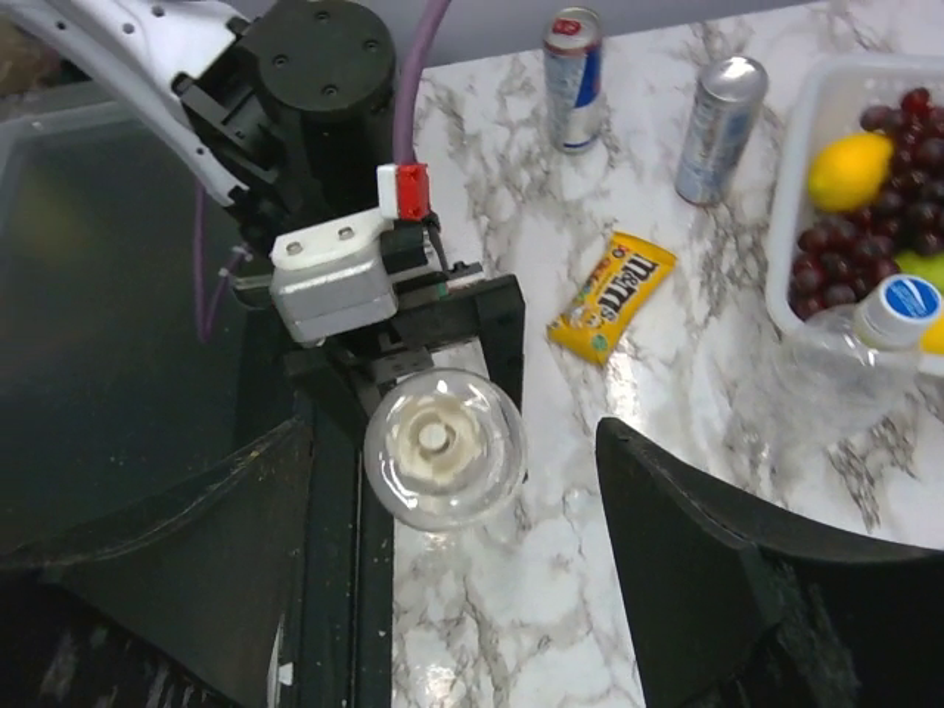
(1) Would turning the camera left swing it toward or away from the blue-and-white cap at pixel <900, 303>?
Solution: Away from
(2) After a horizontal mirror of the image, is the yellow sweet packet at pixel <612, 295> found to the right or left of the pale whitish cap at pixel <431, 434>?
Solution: Left
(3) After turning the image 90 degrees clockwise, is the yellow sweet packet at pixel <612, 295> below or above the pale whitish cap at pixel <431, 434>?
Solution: Below
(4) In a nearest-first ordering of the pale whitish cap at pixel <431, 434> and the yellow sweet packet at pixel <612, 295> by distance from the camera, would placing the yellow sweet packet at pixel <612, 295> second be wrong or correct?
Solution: Correct
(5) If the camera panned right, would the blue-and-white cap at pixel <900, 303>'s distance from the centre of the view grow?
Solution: No
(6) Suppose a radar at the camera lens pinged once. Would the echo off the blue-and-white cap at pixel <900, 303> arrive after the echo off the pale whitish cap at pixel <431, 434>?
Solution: Yes
